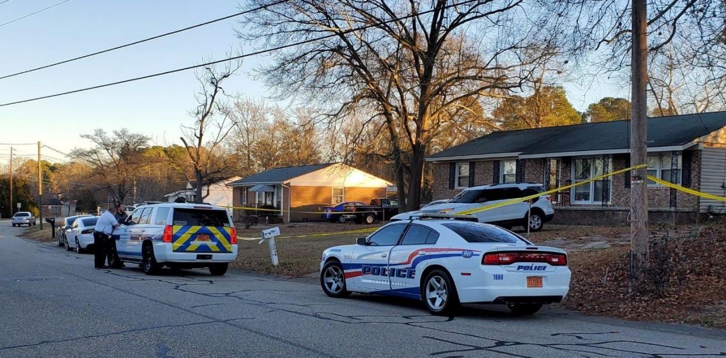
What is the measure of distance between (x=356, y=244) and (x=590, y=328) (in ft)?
14.6

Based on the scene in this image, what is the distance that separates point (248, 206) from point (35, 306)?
43.1m

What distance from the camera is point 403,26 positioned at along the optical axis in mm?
27031

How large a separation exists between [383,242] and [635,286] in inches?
170

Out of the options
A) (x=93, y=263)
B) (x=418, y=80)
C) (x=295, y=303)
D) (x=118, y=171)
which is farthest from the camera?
(x=118, y=171)

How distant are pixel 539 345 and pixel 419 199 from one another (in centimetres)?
2358

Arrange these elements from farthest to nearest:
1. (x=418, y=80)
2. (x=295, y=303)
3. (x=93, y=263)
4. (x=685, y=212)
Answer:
1. (x=418, y=80)
2. (x=685, y=212)
3. (x=93, y=263)
4. (x=295, y=303)

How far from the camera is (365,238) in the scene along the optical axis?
39.2 feet

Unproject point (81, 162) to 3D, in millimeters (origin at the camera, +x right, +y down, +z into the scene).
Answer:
(-32531, -1858, 76000)

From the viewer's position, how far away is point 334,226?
34.5 meters

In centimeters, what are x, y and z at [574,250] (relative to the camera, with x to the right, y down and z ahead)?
(517, 173, 1603)

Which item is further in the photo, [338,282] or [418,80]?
[418,80]

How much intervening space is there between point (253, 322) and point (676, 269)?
763 cm

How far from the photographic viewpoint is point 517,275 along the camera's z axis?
30.9 ft

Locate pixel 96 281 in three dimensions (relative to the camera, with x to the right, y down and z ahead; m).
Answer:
(-5.66, 2.16, 13.94)

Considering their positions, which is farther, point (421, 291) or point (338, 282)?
point (338, 282)

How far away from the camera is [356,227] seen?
31.5 metres

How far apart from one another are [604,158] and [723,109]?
11034 mm

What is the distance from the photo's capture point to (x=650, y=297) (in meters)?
10.8

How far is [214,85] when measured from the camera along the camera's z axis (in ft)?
133

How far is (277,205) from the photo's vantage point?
1960 inches

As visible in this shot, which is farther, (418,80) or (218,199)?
(218,199)

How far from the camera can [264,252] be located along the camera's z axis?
22422 millimetres
